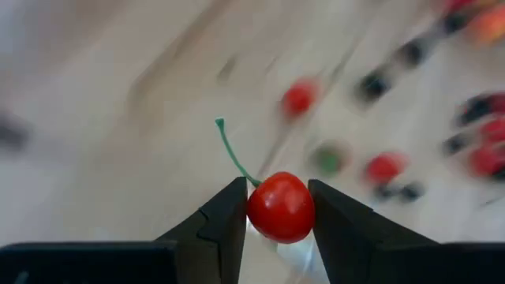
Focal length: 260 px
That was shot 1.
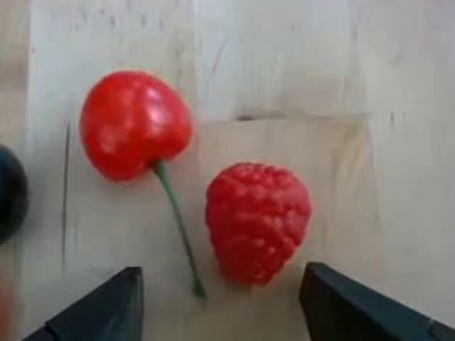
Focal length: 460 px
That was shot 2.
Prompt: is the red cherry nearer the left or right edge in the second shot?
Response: Left.

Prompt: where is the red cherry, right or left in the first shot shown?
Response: Right.

